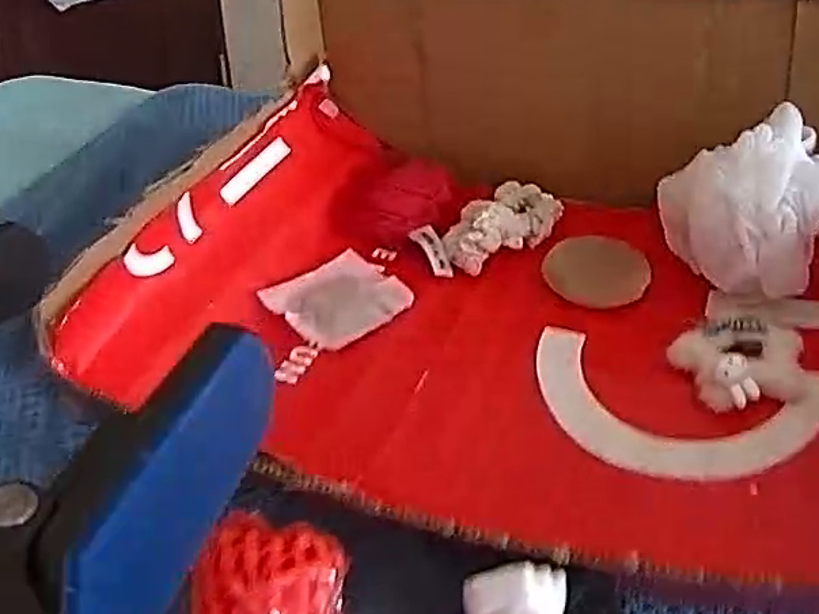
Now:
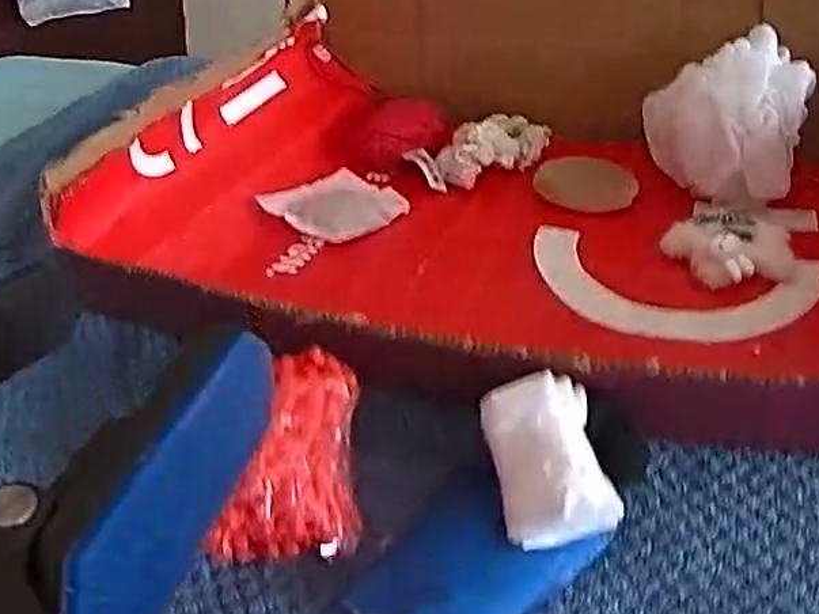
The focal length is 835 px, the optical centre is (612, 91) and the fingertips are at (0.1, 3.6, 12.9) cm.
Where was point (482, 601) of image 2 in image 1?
out of view
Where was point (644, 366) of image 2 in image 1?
[623, 559]
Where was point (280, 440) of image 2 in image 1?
out of view
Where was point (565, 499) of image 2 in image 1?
out of view
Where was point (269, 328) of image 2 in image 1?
[258, 496]
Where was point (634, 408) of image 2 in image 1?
[616, 581]
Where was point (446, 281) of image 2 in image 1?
[445, 399]
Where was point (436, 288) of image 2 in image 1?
[435, 408]
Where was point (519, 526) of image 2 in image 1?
out of view
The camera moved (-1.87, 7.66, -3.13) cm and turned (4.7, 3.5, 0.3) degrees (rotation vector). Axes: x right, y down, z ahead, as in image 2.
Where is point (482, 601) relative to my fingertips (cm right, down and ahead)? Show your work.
In image 1: out of view, so can't triangulate
Depth ≈ 18.9 cm
Right of the camera ≈ -3.4 cm
Down from the camera ≈ 13.5 cm
Offset = (right, down, depth) - fingertips = (-3.4, 13.5, 18.9) - (0.1, 3.6, 12.9) = (-3.5, 9.9, 6.0) cm
Between the fingers? no
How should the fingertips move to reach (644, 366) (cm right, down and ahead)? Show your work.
In image 1: (623, 559)
Lens distortion: too large to triangulate
Depth ≈ 24.1 cm
Right of the camera ≈ 1.0 cm
Down from the camera ≈ 8.2 cm
Offset = (right, down, depth) - fingertips = (1.0, 8.2, 24.1) - (0.1, 3.6, 12.9) = (0.9, 4.6, 11.2) cm
Between the fingers? no
